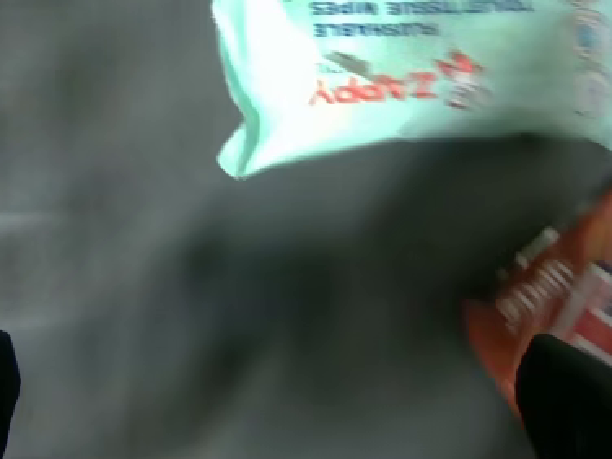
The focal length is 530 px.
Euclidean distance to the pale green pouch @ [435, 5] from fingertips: 10.3 cm
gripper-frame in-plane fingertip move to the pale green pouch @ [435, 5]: right by 4.7 cm / up by 5.1 cm
